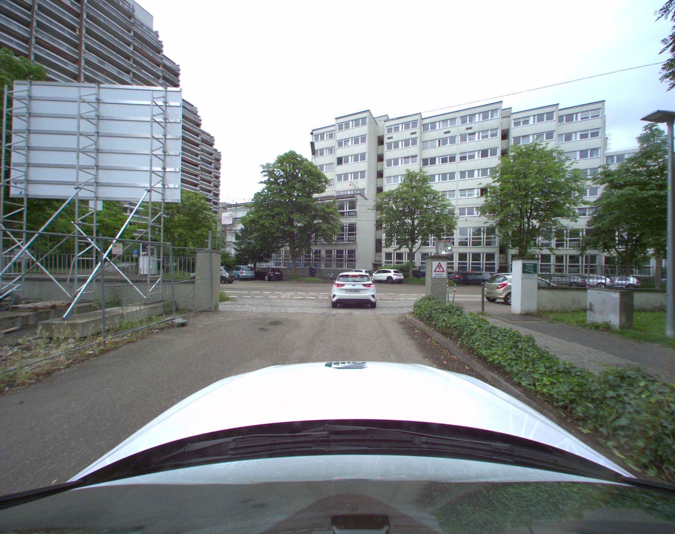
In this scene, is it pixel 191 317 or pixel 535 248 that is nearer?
pixel 191 317

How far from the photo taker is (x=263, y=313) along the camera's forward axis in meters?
8.06

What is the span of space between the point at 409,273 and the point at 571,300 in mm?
20898

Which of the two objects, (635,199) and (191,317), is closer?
(191,317)

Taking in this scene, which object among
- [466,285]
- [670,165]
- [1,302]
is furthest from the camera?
[466,285]

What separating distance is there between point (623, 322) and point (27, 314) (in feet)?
45.2

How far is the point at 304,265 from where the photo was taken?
39360 mm

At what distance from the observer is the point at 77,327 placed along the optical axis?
16.2ft

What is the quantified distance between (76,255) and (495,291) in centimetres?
1593

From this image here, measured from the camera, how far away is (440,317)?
5.61 metres

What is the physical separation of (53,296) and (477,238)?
45662mm

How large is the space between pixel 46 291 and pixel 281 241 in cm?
2473

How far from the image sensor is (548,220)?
29.5 m

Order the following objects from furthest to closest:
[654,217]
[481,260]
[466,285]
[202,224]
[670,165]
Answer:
[481,260]
[202,224]
[466,285]
[654,217]
[670,165]

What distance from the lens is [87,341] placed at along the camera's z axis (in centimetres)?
492

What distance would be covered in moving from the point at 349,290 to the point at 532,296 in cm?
619

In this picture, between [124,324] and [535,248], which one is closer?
[124,324]

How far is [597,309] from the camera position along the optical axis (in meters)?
6.45

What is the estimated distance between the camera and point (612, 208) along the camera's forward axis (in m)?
14.2

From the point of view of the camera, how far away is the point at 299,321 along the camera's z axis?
7.08 meters

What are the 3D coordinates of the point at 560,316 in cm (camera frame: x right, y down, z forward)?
(648, 151, 752)

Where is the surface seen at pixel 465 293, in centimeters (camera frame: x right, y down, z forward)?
(849, 189, 1741)

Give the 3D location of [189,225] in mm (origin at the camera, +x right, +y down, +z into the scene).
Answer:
(-18213, -4705, 30215)
